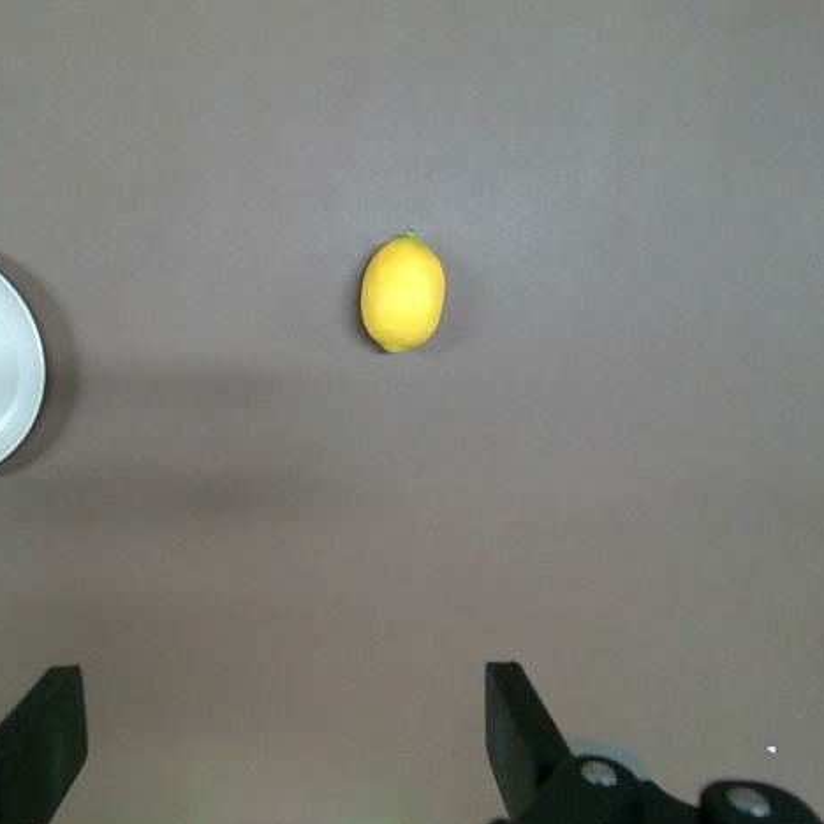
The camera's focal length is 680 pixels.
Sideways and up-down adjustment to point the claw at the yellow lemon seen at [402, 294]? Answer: right by 0.066 metres, then up by 0.115 metres
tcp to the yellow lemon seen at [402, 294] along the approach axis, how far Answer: 0.351 metres
